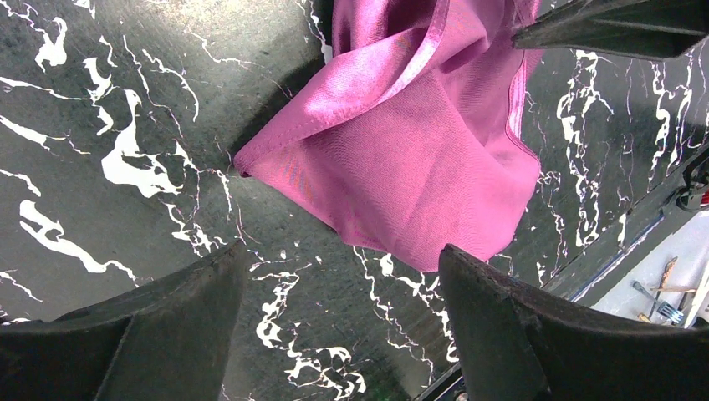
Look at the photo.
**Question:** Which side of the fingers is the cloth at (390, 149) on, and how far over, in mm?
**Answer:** right by 23

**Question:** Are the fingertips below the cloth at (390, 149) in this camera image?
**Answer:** yes

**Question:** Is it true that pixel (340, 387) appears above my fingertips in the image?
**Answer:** no

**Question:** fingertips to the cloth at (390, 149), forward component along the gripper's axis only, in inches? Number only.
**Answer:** 2.1

